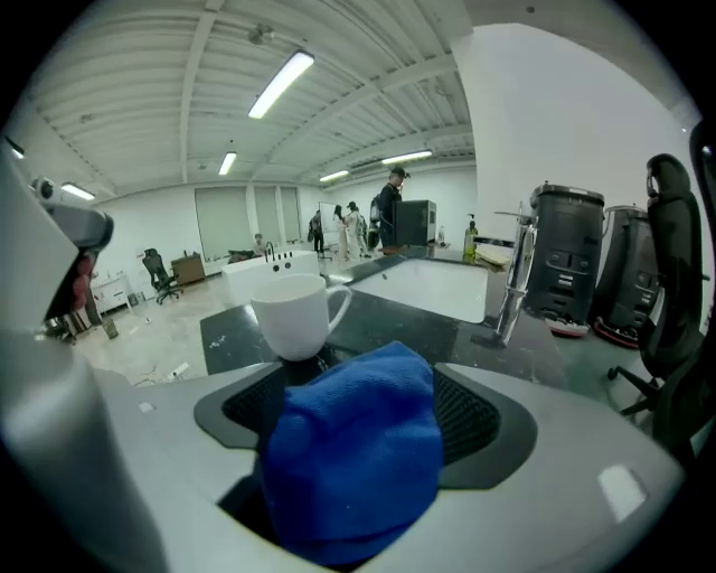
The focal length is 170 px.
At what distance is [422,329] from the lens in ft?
0.739

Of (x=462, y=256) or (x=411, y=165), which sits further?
(x=411, y=165)

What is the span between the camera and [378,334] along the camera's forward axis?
0.737 feet

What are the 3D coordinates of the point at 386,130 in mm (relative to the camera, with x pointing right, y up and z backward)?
(583, 3162, -2738)

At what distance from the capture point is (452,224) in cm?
393.2

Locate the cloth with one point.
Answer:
(352,448)

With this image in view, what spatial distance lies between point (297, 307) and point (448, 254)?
76.9cm

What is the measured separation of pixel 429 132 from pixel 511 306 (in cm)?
414.4

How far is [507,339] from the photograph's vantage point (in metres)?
0.180

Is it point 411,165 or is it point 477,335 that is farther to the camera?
point 411,165

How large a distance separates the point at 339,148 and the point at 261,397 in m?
4.737

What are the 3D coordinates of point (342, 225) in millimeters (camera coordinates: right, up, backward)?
(-392, 1521, -4219)

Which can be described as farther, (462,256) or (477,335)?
(462,256)

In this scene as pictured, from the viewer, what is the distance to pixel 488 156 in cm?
83.1

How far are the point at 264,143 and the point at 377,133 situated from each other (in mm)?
2369

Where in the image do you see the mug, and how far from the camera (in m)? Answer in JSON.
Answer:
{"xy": [292, 315], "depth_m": 0.151}

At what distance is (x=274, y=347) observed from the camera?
165mm

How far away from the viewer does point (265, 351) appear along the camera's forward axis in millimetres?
192

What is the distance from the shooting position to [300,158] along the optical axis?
3.607 metres
